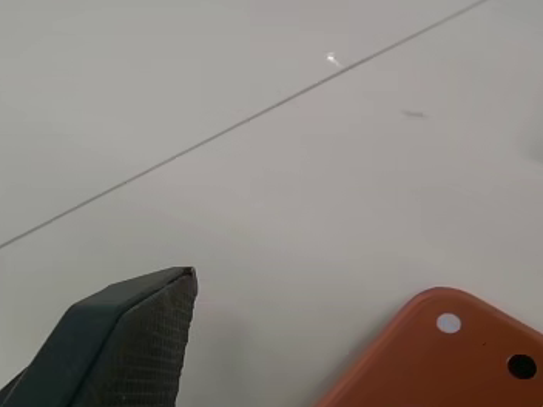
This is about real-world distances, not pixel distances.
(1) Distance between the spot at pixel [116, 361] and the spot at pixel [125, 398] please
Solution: Around 0.5 centimeters
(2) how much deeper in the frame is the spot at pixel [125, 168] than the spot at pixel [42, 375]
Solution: Around 15.2 centimeters
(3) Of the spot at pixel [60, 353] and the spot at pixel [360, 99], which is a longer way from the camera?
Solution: The spot at pixel [360, 99]
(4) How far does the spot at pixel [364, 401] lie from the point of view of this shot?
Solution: Around 12.9 centimeters
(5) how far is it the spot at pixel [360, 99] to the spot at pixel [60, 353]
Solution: Around 18.4 centimeters
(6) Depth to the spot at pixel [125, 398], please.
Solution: Around 7.4 centimeters
